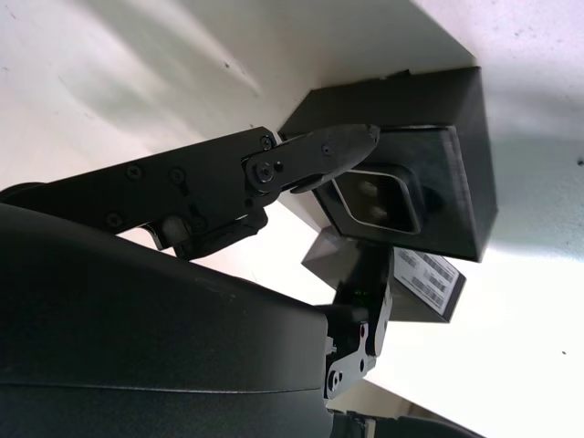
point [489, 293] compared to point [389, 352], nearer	Point [489, 293]
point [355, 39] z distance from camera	6.4 inches
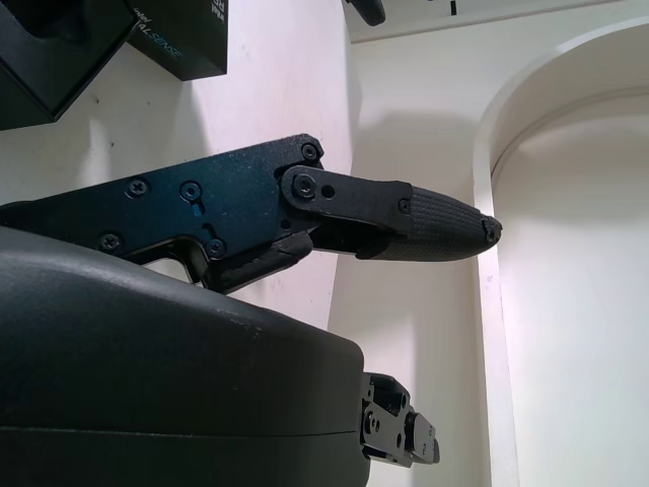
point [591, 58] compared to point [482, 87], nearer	Point [591, 58]
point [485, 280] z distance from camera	31.0 inches
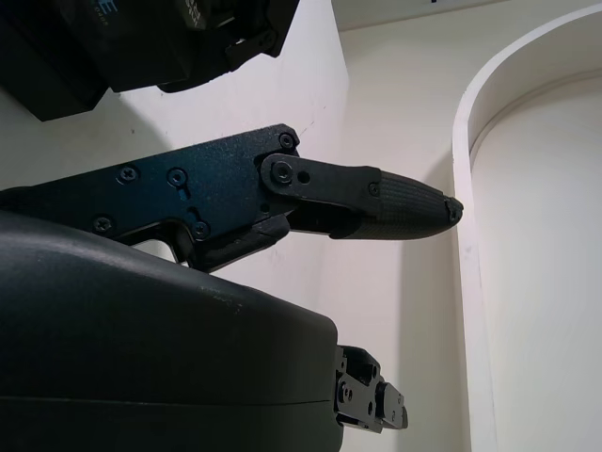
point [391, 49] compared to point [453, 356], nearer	Point [453, 356]
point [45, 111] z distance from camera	7.5 inches
